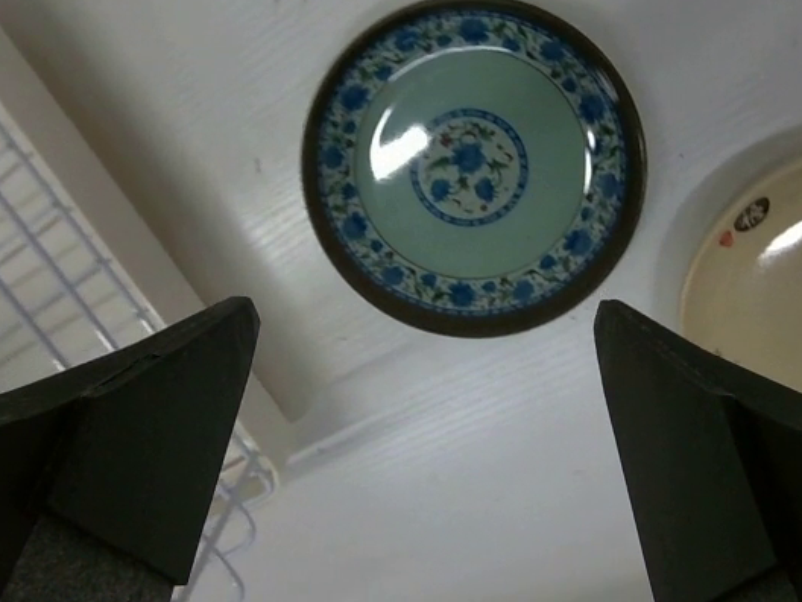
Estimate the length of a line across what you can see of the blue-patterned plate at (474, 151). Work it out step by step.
True size ≈ 14.9 cm
Edge pixels: (303, 165), (643, 165)
Apparent size = 643 - 303 = 340 px
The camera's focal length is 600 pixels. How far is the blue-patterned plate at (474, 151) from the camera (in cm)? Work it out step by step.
Distance = focal length * true size / apparent size = 600 * 14.9 / 340 = 26.3 cm
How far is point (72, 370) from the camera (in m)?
0.096
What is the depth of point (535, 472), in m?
0.315
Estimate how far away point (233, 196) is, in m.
0.295
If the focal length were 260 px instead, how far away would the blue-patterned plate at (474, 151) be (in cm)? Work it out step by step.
Distance = focal length * true size / apparent size = 260 * 14.9 / 340 = 11.4 cm
